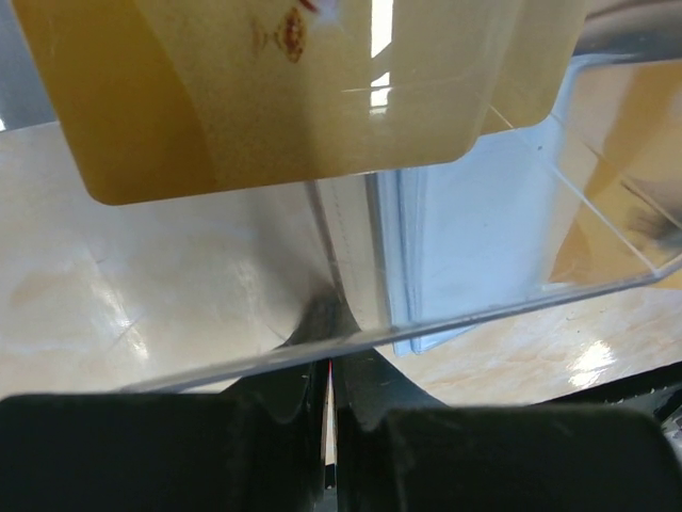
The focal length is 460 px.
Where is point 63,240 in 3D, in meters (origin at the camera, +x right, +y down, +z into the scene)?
(-0.064, -0.004, 0.103)

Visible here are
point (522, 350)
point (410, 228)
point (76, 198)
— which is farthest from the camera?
point (522, 350)

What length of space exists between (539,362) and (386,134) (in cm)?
20.6

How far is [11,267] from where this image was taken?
0.10 m

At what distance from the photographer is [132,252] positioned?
11.2 cm

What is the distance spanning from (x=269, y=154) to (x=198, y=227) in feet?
0.19

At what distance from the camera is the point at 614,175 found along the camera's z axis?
5.29 inches

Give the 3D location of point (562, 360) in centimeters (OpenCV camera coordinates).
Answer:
(11.4, 5.4, 24.0)

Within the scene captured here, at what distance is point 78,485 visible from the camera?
29 mm

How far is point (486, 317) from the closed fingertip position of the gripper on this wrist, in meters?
0.07

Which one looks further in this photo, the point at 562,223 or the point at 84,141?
the point at 562,223

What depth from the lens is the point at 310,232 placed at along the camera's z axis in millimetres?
124

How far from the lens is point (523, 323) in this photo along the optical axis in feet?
0.65

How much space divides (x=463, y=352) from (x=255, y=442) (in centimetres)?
18.1

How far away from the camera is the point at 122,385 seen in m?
0.15

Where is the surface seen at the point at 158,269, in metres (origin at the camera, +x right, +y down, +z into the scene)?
(-0.048, 0.003, 0.118)

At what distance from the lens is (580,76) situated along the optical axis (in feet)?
0.36

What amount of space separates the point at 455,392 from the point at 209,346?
0.447ft

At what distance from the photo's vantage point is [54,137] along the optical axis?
0.284 feet

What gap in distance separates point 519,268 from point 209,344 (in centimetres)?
10.6

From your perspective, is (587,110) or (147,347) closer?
(587,110)

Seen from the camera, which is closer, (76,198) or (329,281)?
(76,198)

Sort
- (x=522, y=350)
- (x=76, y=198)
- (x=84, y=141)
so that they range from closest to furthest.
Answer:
(x=84, y=141), (x=76, y=198), (x=522, y=350)

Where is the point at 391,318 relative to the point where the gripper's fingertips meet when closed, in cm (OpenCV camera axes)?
(2.2, 0.3, 1.3)

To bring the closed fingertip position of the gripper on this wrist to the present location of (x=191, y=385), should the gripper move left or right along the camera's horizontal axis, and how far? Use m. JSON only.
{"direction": "left", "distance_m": 0.048}

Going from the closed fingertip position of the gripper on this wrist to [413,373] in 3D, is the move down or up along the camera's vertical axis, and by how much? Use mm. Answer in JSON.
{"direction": "down", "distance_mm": 33}
